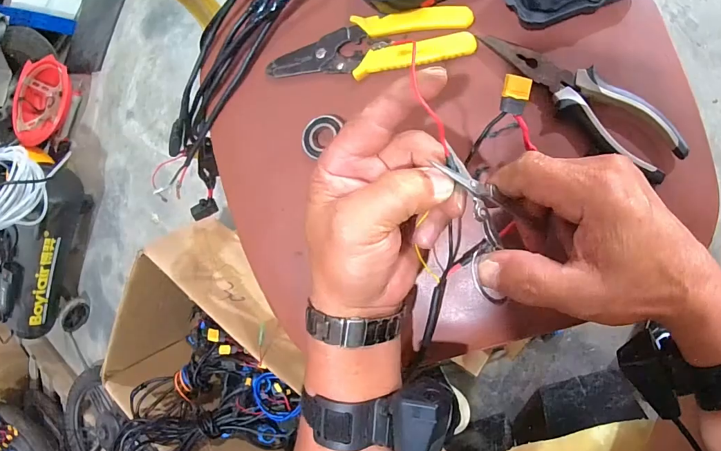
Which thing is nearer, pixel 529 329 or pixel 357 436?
pixel 357 436

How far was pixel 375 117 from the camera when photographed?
0.717 feet

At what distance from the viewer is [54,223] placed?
0.91 meters

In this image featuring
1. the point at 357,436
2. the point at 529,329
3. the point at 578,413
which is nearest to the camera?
the point at 357,436

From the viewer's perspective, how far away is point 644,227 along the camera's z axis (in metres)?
0.17

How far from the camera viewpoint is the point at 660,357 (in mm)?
221

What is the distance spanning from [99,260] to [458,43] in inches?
45.50

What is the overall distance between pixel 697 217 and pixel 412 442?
25.9cm

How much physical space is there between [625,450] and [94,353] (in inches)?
55.85

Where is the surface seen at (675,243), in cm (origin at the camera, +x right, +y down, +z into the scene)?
(15.9, 0.3, 17.4)

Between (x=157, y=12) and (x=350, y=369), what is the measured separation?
108.0 centimetres

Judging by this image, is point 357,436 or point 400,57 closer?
point 357,436

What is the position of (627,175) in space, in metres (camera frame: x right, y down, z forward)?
(0.133, -0.031, 0.184)

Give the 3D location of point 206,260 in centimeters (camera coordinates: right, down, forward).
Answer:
(-23.8, 4.8, 62.7)

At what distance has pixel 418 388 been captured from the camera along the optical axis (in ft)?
0.82

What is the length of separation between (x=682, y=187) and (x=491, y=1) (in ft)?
0.63

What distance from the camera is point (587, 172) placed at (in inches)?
7.20

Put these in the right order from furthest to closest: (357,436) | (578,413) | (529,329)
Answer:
1. (578,413)
2. (529,329)
3. (357,436)

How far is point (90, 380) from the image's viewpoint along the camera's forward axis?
3.515 ft

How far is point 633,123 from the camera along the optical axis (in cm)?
25.1

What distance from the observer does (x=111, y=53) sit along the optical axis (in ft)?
3.25

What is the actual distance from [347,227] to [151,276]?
1.822ft
